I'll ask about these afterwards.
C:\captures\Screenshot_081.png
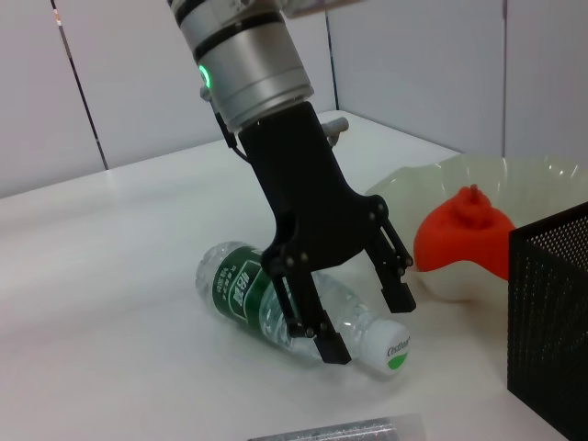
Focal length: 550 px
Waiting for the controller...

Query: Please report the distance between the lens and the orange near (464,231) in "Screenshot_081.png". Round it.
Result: It's about 42cm away.
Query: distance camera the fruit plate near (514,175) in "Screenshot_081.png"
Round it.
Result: Around 53cm.
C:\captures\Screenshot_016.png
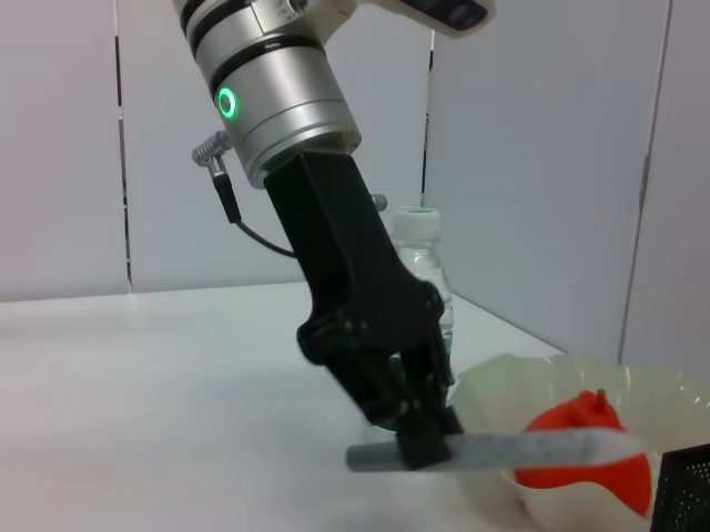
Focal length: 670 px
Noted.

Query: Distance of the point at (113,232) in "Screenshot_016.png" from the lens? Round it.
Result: The camera is 83cm from the point at (113,232) in "Screenshot_016.png".
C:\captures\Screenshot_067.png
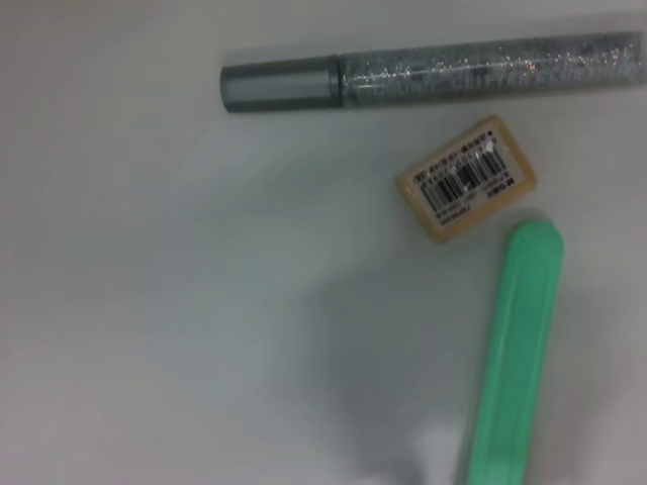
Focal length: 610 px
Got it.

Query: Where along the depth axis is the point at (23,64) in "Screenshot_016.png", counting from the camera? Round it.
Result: It's roughly 75cm from the lens.
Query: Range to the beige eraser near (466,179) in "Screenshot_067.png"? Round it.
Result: Around 16cm.
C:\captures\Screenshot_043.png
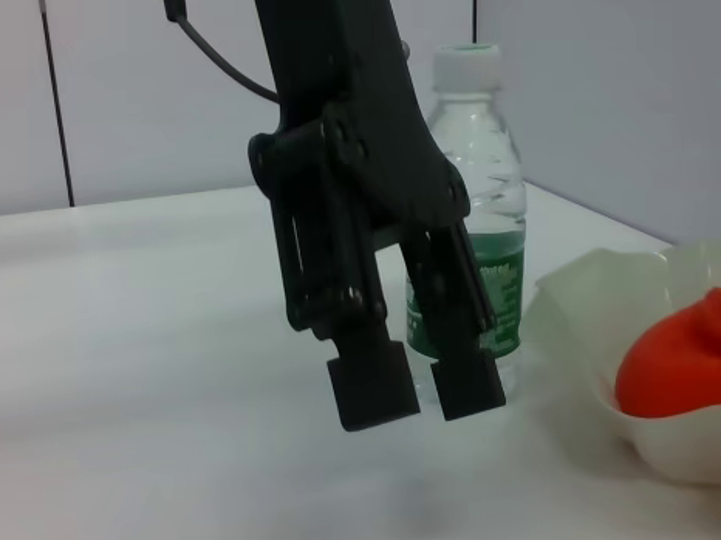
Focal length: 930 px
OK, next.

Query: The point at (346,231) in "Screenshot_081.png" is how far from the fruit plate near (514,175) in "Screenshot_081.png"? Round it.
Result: ~29cm
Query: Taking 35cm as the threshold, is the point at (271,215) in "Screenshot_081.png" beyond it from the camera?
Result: yes
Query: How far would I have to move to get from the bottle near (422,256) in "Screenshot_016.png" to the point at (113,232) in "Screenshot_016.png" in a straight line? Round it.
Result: About 52cm, straight-line.
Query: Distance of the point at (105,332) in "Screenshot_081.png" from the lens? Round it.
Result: Looks like 46cm.
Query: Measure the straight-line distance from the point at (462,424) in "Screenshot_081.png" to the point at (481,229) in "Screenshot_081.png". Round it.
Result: roughly 15cm
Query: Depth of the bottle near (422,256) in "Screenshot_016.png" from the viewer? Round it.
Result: The bottle near (422,256) in "Screenshot_016.png" sits about 45cm away.
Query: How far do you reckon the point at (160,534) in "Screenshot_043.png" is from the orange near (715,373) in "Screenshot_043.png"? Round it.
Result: Estimated: 24cm.
